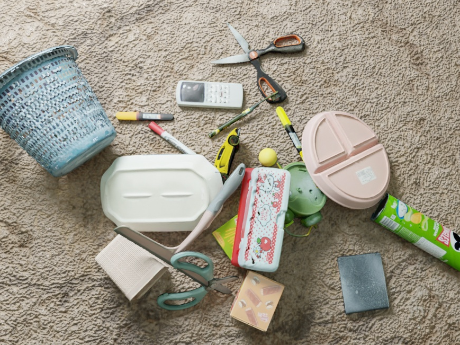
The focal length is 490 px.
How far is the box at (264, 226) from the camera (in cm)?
97.4
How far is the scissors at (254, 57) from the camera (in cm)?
112.3
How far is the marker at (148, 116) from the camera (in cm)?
107.2
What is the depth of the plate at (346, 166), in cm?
103.7
